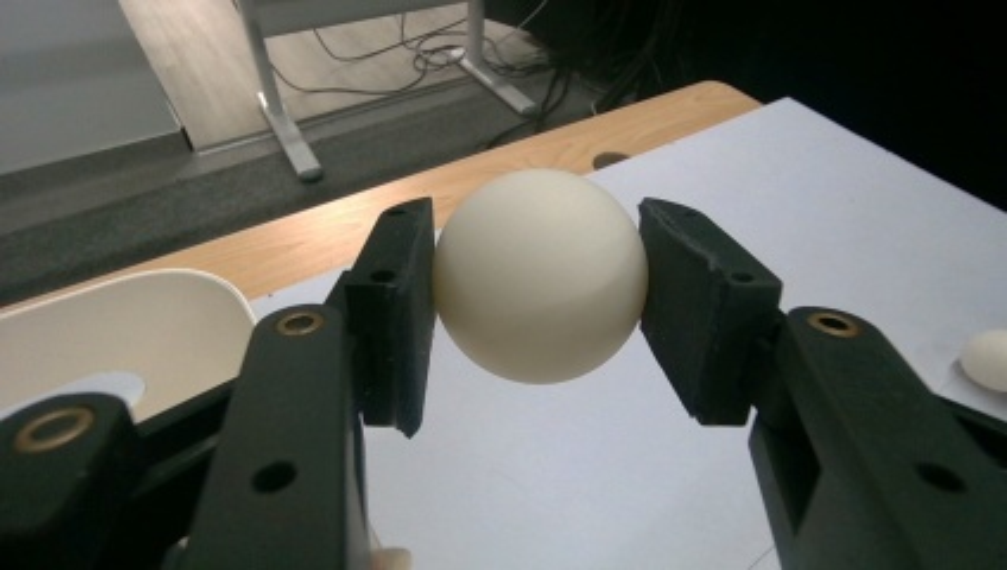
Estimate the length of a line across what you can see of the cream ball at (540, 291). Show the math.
Actual size ≈ 4.4 cm
Endpoints: (540, 169), (540, 383)
Size in pixels = 383 - 169 = 214 px
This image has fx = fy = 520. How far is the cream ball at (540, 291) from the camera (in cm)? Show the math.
Depth = focal length · actual size / size in pixels = 520 · 4.4 / 214 = 10.7 cm
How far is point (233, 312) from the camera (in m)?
0.173
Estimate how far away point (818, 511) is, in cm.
6.3
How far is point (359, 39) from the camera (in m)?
2.228
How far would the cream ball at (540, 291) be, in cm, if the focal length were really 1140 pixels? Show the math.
Depth = focal length · actual size / size in pixels = 1140 · 4.4 / 214 = 23.4 cm
